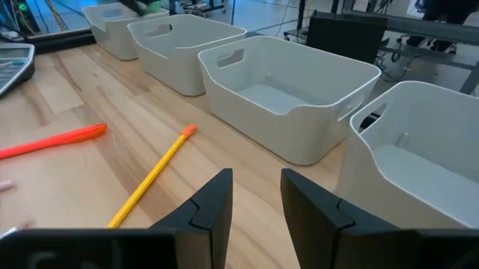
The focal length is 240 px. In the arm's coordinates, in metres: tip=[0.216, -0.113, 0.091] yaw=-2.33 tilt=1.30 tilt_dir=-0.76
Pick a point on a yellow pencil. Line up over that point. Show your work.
Yellow pencil: at (153, 175)
Going straight down, the gripper lands: below the picture
Error right in the picture ~ -0.099 m
Error up in the picture ~ 0.100 m
Picture right, in the arm's axes = (cos(yaw), sin(yaw)) = (cos(-2.33), sin(-2.33)) = (-0.688, -0.725)
Picture up, in the arm's axes = (-sin(yaw), cos(yaw)) = (0.725, -0.688)
Move = error right * picture right + error up * picture up = -0.099 * (-0.688, -0.725) + 0.100 * (0.725, -0.688) = (0.141, 0.003) m
Goal = tip + move = (0.216, -0.113) + (0.141, 0.003) = (0.357, -0.110) m
Length of the move = sqrt(0.141**2 + 0.003**2) = 0.141 m
Lined up already (within 0.02 m)? 0.141 >= 0.02, so no
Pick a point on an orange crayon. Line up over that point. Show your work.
Orange crayon: at (52, 142)
Going straight down, the gripper lands: below the picture
Error right in the picture ~ -0.239 m
Error up in the picture ~ 0.156 m
Picture right, in the arm's axes = (cos(yaw), sin(yaw)) = (cos(-2.33), sin(-2.33)) = (-0.688, -0.725)
Picture up, in the arm's axes = (-sin(yaw), cos(yaw)) = (0.725, -0.688)
Move = error right * picture right + error up * picture up = -0.239 * (-0.688, -0.725) + 0.156 * (0.725, -0.688) = (0.278, 0.066) m
Goal = tip + move = (0.216, -0.113) + (0.278, 0.066) = (0.494, -0.047) m
Length of the move = sqrt(0.278**2 + 0.066**2) = 0.286 m
Lined up already (within 0.02 m)? 0.286 >= 0.02, so no
